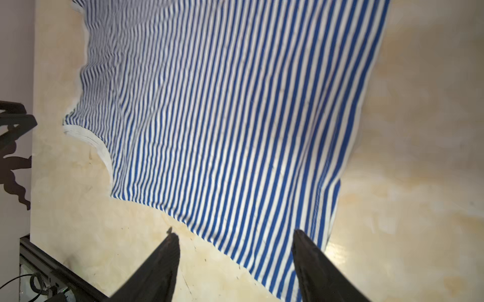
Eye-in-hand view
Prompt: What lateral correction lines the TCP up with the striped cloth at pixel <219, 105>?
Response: Left 0.019 m

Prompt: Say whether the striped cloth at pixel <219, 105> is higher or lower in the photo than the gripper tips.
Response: Higher

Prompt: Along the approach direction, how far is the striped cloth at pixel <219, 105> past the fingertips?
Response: 0.158 m

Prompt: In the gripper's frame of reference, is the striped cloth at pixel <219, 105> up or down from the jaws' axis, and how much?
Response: Up 0.031 m

